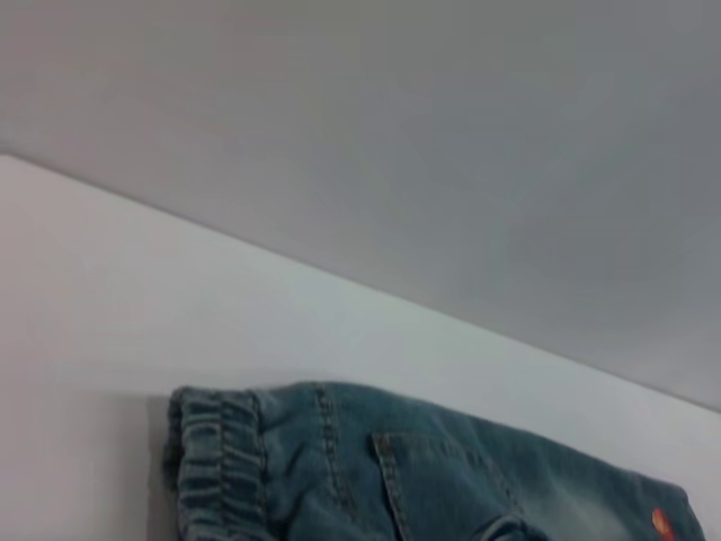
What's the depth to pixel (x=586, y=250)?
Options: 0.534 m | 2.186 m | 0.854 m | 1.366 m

0.534 m

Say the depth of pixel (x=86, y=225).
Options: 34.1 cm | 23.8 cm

34.1 cm

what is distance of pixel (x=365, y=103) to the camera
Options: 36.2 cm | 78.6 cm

36.2 cm

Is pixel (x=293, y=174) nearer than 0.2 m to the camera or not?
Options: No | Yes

No

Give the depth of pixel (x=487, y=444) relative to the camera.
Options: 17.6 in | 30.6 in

17.6 in

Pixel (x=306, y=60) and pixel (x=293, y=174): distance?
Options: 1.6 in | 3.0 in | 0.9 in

3.0 in

